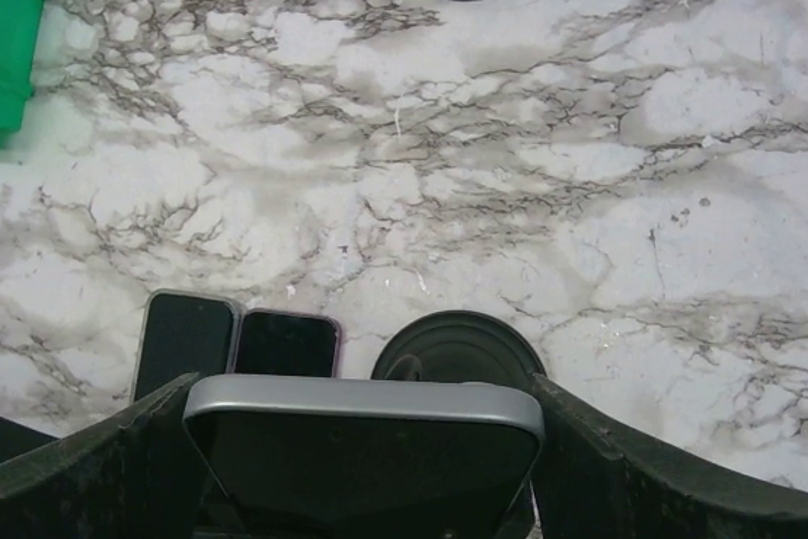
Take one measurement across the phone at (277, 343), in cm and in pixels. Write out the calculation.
Physical size ≈ 7.1 cm
Opposite edges: (237, 341), (338, 346)
Size in the image = √((338 − 237)² + (346 − 341)²) = 101 px
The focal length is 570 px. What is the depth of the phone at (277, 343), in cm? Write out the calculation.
Depth = focal length × physical size ÷ size in the image = 570 × 7.1 ÷ 101 = 40.1 cm
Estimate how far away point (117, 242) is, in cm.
43.4
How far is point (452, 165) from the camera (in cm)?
37.7
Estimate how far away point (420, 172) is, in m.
0.381
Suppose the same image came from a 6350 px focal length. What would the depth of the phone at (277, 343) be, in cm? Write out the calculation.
Depth = focal length × physical size ÷ size in the image = 6350 × 7.1 ÷ 101 = 446.4 cm
